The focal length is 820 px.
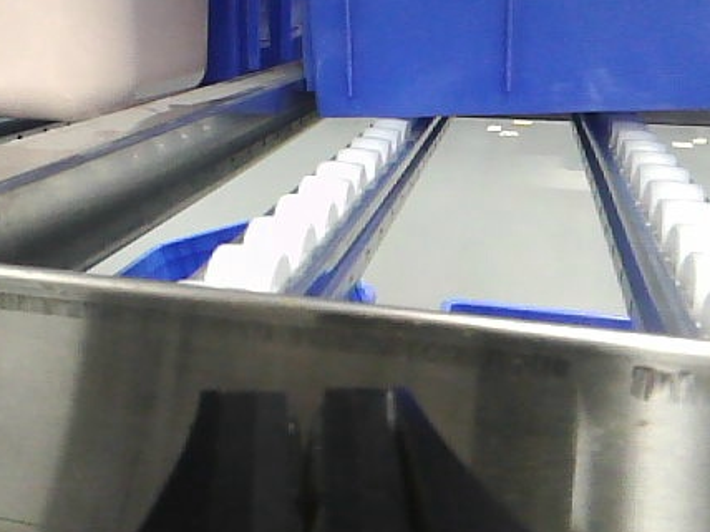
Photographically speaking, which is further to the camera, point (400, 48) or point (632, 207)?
point (400, 48)

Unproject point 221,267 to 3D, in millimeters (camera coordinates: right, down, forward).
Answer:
(-44, 1, 268)

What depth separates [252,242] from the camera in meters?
0.30

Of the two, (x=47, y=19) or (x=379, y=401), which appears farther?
(x=47, y=19)

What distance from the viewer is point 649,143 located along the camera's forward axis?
0.47m

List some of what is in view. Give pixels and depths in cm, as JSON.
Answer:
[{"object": "shelf rail", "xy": [266, 347], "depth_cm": 14.5}]

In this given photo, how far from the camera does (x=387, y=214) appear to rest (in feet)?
1.36

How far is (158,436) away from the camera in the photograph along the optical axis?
0.15 metres

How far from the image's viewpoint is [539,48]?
50.8 centimetres

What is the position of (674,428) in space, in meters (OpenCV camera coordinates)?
(0.050, 0.025, 0.135)

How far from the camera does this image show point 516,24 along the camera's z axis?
50.2cm

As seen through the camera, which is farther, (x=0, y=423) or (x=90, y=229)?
(x=90, y=229)

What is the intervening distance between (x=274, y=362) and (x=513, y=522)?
67 millimetres

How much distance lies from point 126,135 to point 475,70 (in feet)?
0.82

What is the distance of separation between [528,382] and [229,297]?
0.05 m

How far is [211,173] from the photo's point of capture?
450 mm

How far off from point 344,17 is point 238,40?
0.15m

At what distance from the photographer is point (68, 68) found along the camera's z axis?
45.4 cm
